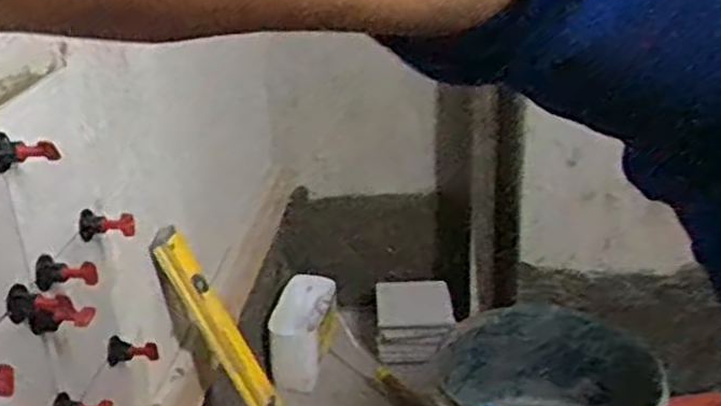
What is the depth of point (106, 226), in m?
0.798
